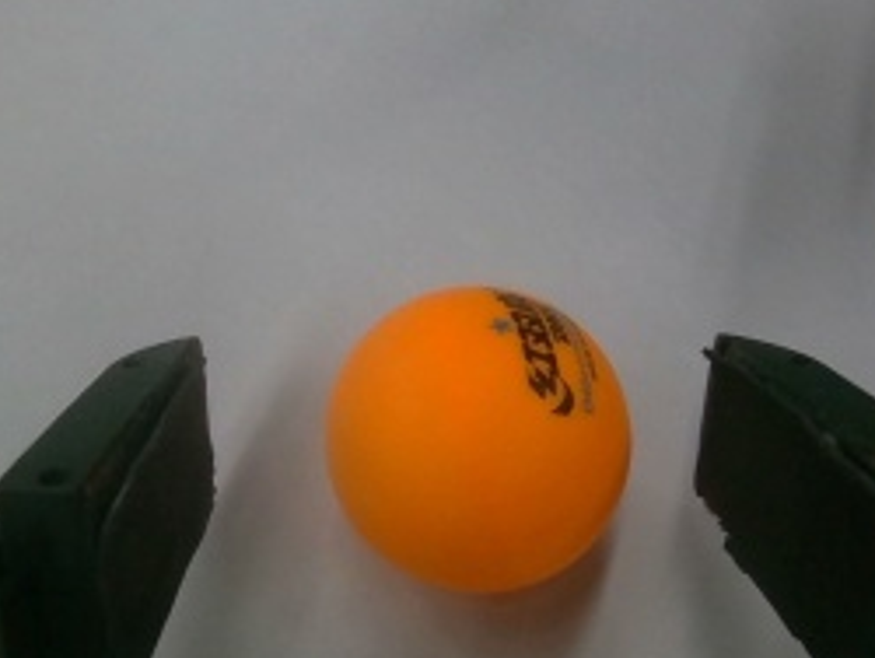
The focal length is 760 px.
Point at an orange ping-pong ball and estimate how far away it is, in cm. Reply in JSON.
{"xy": [481, 439], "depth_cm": 8.4}
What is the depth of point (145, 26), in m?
0.178
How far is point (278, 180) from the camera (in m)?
0.154
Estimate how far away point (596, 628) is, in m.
0.111
